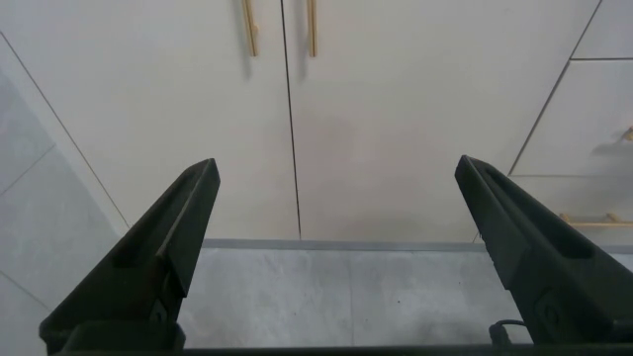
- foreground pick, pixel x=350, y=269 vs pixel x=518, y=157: Pixel x=518, y=157.
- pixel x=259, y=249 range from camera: 33.9 in.
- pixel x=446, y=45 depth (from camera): 17.4 in.
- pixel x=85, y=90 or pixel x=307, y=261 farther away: Pixel x=307, y=261.
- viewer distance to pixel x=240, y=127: 21.3 in.
